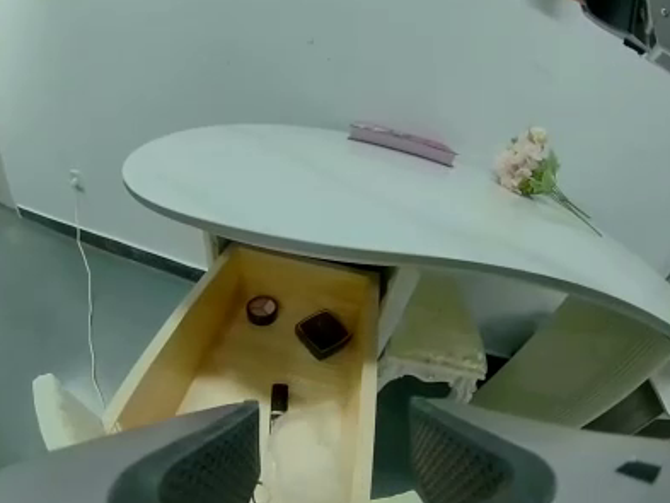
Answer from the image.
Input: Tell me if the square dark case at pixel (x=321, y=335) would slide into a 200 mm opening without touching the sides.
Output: yes
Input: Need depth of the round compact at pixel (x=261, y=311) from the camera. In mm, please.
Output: It's about 384 mm away.
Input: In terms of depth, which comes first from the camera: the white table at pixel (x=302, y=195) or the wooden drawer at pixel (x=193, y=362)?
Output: The white table, I think.
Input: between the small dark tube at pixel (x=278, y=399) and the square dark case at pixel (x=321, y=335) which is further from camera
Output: The square dark case is further.
